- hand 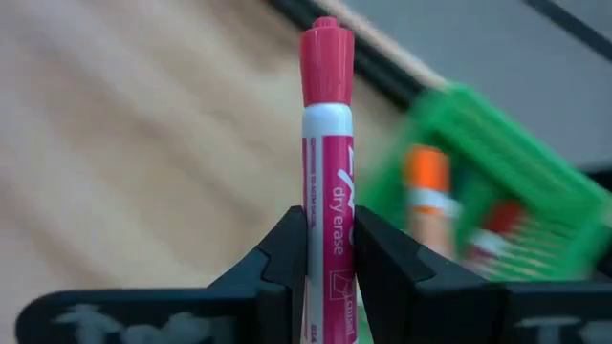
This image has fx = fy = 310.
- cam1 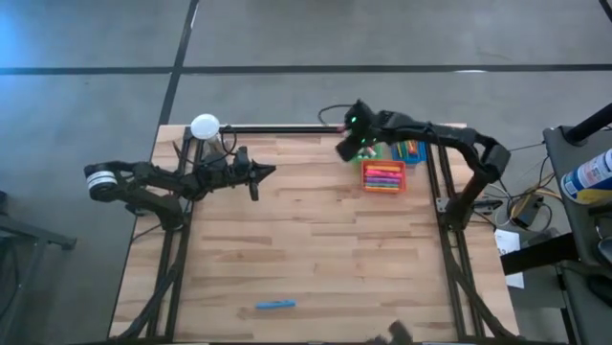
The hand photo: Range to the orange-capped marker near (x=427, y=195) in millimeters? about 177mm
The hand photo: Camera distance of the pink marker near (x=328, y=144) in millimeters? about 92mm
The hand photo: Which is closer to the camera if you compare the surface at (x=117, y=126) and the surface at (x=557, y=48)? the surface at (x=117, y=126)
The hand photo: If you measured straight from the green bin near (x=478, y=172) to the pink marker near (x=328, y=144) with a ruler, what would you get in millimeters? about 163mm
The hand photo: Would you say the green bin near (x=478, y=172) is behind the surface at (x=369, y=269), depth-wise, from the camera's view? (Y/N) Y
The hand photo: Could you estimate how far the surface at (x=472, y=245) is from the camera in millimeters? about 204mm
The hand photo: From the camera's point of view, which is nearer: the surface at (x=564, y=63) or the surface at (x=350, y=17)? the surface at (x=350, y=17)
